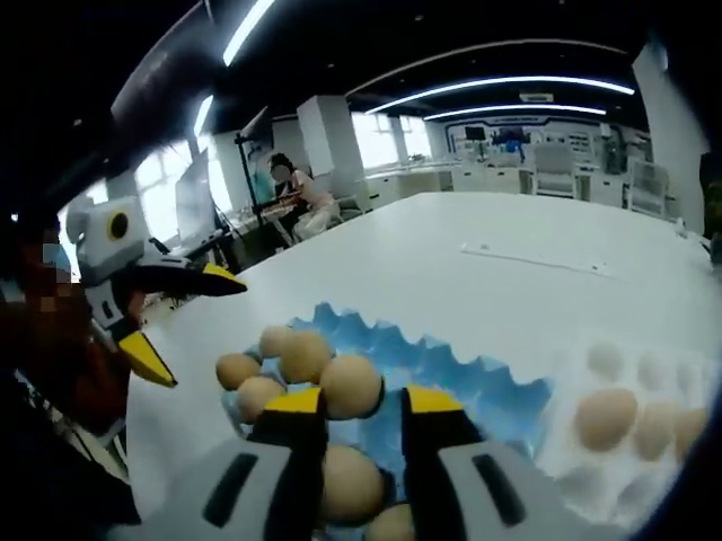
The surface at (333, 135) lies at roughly three hundred seventy-five centimetres from the camera.
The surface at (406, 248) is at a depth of forty-five centimetres.
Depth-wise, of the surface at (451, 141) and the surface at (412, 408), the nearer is the surface at (412, 408).
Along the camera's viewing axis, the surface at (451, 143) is five hundred twenty-eight centimetres out.
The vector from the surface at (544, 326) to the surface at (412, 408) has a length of nineteen centimetres.
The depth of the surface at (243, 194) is three hundred ninety-five centimetres.
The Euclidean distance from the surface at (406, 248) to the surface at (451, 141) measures six hundred forty-two centimetres.
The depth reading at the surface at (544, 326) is nineteen centimetres.
